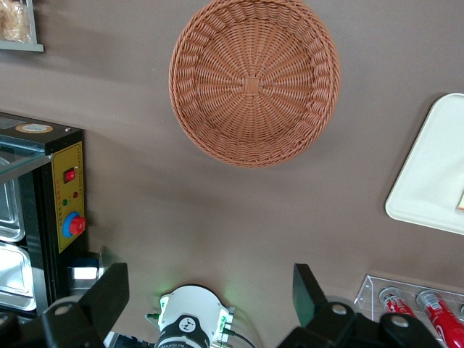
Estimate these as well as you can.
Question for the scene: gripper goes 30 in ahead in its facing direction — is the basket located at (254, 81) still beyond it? Nope
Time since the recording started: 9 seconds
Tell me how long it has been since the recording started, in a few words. 9 seconds
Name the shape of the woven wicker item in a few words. Round, like a disc
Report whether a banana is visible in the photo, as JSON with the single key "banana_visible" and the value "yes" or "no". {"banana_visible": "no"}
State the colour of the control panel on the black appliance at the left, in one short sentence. The control panel is yellow.
